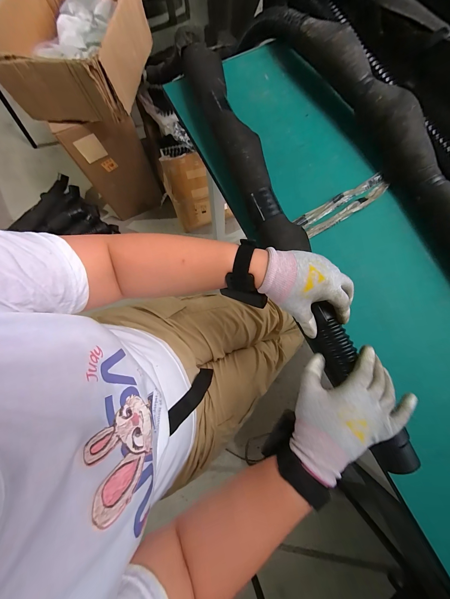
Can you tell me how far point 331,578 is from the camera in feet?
3.323

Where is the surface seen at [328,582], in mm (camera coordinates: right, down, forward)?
(443, 1215, 1013)

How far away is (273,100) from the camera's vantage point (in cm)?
46.2

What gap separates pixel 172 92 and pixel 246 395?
2.221 feet

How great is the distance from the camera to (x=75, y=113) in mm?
704

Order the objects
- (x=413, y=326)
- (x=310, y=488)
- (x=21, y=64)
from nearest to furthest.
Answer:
(x=310, y=488), (x=413, y=326), (x=21, y=64)

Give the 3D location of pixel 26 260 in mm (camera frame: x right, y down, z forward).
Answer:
(-196, -38, 233)

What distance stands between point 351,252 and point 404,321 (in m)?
0.144

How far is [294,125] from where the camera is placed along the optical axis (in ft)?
1.476

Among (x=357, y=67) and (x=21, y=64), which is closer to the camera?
(x=357, y=67)

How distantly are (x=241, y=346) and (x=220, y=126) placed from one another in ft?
1.753

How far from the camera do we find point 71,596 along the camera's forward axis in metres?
0.168

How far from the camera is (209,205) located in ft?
3.263

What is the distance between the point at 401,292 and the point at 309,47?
0.470 meters

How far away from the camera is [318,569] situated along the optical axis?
1063 millimetres

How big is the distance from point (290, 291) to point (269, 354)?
0.496 meters

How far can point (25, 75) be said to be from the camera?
613 millimetres

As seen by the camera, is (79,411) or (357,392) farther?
(357,392)

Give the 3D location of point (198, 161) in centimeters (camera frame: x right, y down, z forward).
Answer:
(-8.9, -46.6, 79.4)

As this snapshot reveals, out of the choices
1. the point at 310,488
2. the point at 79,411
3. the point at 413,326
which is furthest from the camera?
the point at 413,326

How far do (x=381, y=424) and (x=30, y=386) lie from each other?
0.367 meters

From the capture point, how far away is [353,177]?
427 millimetres

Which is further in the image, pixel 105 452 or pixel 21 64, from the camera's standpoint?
pixel 21 64
